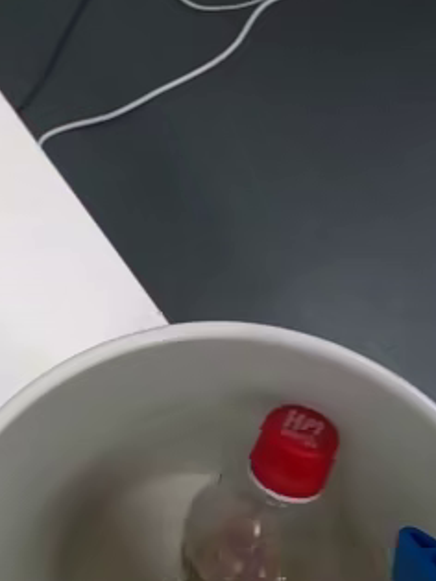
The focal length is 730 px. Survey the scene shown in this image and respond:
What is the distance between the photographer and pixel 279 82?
1.471 metres

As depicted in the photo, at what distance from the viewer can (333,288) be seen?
4.291 ft

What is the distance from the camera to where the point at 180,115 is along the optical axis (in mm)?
1432

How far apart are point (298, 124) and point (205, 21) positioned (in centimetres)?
30.6

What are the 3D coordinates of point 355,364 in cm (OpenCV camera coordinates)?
(4.6, 2.5, 25.4)

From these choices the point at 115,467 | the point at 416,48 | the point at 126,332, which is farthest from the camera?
the point at 416,48

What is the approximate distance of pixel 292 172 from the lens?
139.4 cm

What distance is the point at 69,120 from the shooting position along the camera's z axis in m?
1.423

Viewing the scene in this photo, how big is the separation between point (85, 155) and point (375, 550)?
3.827ft

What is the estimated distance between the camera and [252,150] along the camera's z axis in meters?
1.408

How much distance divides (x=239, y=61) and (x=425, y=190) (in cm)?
44.1

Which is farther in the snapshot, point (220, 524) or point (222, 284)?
point (222, 284)

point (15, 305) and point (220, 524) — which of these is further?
point (15, 305)

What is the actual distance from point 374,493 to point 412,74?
1325mm

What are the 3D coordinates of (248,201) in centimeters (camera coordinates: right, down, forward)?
(5.3, -16.0, 136.5)

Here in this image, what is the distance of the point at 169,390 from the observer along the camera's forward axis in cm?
29.4

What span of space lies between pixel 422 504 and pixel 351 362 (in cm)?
6.9

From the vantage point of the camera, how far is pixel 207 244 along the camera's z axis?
1.328m

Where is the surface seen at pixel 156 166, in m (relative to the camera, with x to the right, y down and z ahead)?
(-0.118, -0.231, 1.384)

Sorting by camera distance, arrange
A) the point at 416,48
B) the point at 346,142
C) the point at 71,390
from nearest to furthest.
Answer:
the point at 71,390 < the point at 346,142 < the point at 416,48

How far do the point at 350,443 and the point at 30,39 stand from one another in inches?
55.22

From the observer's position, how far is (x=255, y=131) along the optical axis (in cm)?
142.5

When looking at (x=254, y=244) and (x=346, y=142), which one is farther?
(x=346, y=142)
